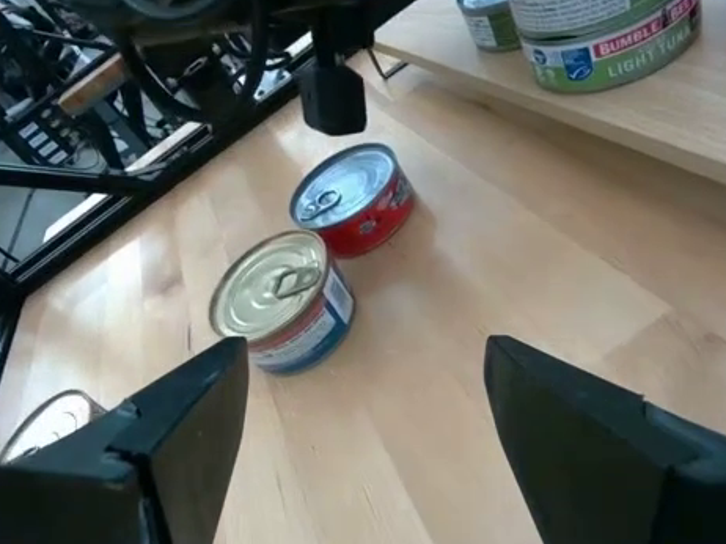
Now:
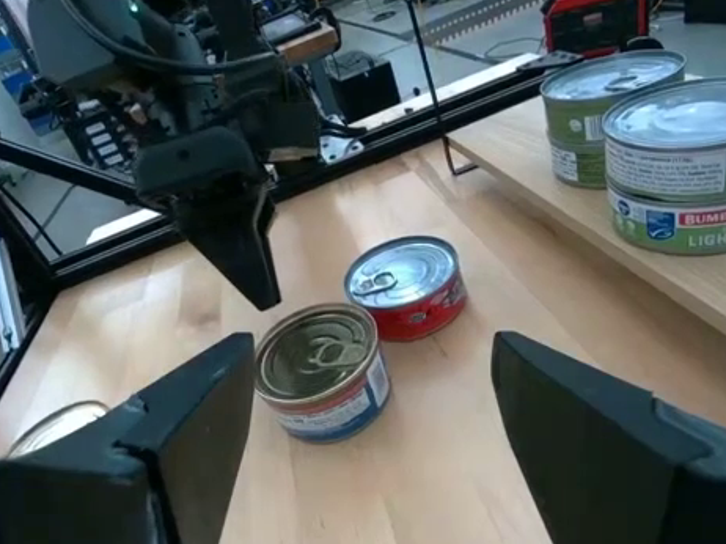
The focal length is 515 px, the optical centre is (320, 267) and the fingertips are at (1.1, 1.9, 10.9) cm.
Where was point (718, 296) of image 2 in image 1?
[647, 121]
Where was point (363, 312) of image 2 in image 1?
[312, 234]
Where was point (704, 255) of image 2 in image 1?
[627, 83]
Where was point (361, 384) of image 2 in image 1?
[321, 304]
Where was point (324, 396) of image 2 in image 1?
[286, 325]
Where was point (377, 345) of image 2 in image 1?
[330, 263]
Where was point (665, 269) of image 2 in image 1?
[593, 110]
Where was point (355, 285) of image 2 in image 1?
[301, 211]
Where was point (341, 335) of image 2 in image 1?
[293, 263]
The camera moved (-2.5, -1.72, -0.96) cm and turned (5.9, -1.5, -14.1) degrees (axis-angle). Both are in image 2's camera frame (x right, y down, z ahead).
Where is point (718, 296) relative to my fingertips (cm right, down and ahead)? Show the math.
In image 1: (647, 121)
Lens distortion: small
Corrected for the turn = (647, 121) rotated by (-5.9, 1.5, 14.1) degrees = (680, 259)
Disparity in x = 680 - 718 = -38 px
Pixels from centre = 680 - 320 = 360 px
Depth = (focal length × move right - pixels from centre × move ahead) / disparity = (515 × (-2.5) - 360 × (-0.96)) / (-38) = (-1287.5 - (-345.6)) / (-38) = -941.9 / (-38) = 24.8 cm
Right of the camera ≈ 19.5 cm
Down from the camera ≈ 1.4 cm
Offset = (right, down, depth) - fingertips = (19.5, 1.4, 24.8) - (1.1, 1.9, 10.9) = (18.4, -0.5, 13.9) cm
Is that point where the fingertips would close? no
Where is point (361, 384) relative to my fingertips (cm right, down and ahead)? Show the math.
In image 1: (321, 304)
Lens distortion: small
Corrected for the turn = (321, 304) rotated by (-5.9, 1.5, 14.1) degrees = (319, 358)
Disparity in x = 319 - 361 = -42 px
Pixels from centre = 319 - 320 = -1 px
Depth = (focal length × move right - pixels from centre × move ahead) / disparity = (515 × (-2.5) - (-1) × (-0.96)) / (-42) = (-1287.5 - 0.96) / (-42) = -1288.46 / (-42) = 30.7 cm
Right of the camera = (x - centre x) × depth / focal length = (361 - 320) × 30.7 / 515 = 2.4 cm
Down from the camera = (y - centre y) × depth / focal length = (384 - 267) × 30.7 / 515 = 7.0 cm
Offset = (right, down, depth) - fingertips = (2.4, 7.0, 30.7) - (1.1, 1.9, 10.9) = (1.3, 5.1, 19.8) cm
Is that point where the fingertips would close? no
